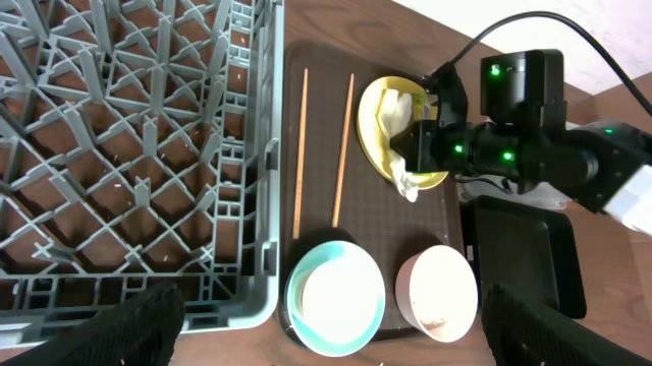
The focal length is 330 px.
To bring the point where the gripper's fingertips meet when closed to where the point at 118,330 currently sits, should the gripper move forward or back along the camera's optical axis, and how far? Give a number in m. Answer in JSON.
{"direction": "back", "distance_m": 0.024}

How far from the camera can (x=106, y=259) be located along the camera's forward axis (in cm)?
30.1

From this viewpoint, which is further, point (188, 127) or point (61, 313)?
point (188, 127)

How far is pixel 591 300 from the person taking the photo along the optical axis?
0.658 metres

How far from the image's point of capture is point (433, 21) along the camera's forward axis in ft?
2.128

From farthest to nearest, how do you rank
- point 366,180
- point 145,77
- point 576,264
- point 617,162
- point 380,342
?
point 576,264 > point 366,180 > point 380,342 > point 145,77 > point 617,162

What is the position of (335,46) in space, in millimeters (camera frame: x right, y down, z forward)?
(11, -206, 495)

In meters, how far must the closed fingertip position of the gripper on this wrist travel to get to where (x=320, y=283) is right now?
0.271

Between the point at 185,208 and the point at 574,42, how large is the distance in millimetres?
840

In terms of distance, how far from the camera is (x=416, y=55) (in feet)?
1.963

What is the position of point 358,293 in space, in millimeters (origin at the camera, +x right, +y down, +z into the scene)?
(34, 126, 378)

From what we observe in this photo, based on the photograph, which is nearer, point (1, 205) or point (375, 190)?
point (1, 205)

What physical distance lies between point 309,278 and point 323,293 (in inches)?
1.14

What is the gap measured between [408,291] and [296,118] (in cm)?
26.8

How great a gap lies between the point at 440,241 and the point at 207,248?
13.47 inches

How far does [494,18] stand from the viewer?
647 mm

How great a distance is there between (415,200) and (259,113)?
0.895ft

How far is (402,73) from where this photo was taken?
1.810 feet

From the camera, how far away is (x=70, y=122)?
0.258 meters

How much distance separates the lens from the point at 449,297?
0.456m

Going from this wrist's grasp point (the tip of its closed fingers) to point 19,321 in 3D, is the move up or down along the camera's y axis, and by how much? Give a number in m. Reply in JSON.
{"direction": "down", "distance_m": 0.064}

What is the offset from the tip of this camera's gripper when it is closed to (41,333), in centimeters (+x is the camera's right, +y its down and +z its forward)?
(-18.4, 6.3, 11.6)

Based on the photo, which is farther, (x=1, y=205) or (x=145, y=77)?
(x=145, y=77)

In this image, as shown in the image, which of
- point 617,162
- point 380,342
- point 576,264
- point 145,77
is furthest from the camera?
point 576,264

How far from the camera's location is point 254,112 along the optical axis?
0.374 m

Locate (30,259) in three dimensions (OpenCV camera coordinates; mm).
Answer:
(-250, 64, 275)

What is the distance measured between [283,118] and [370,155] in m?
0.132
